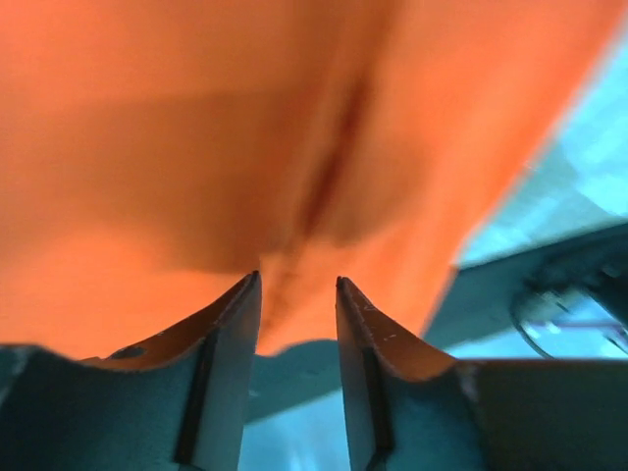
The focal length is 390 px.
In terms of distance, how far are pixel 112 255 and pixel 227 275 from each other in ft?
0.15

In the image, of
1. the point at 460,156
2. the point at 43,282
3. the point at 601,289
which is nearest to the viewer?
the point at 43,282

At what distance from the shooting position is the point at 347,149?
0.458ft

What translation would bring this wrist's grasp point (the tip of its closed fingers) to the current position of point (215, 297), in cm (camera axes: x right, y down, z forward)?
(-3.7, 0.9, 2.0)

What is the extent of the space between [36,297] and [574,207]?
300 mm

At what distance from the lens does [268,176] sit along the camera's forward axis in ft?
0.44

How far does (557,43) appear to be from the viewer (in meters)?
0.14

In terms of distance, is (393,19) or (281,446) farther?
(281,446)

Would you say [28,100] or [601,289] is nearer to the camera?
[28,100]

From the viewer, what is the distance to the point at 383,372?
6.5 centimetres

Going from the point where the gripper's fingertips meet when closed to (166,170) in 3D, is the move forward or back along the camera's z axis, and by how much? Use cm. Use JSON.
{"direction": "back", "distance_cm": 3.0}

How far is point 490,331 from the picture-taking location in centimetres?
36.0

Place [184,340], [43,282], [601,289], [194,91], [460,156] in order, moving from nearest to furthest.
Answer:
1. [184,340]
2. [194,91]
3. [43,282]
4. [460,156]
5. [601,289]

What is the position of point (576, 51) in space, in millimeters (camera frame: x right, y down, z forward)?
(105, -74, 151)

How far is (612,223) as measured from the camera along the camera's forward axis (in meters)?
0.30

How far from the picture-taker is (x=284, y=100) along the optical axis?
4.64 inches

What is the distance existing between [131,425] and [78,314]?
0.11m

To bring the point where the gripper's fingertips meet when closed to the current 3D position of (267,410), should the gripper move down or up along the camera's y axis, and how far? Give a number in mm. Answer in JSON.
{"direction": "down", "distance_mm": 109}

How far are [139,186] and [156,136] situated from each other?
18 millimetres

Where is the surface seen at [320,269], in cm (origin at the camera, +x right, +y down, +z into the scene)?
(0.4, 1.5, 17.9)

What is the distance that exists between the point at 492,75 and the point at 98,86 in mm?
130

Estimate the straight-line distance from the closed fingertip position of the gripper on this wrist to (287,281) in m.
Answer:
0.03

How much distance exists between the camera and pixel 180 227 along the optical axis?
13.6 centimetres

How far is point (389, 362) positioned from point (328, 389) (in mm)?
243

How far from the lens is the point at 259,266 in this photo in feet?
0.54

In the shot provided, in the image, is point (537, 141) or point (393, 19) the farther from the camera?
point (537, 141)

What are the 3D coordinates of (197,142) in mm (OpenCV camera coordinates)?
(-35, -29, 117)
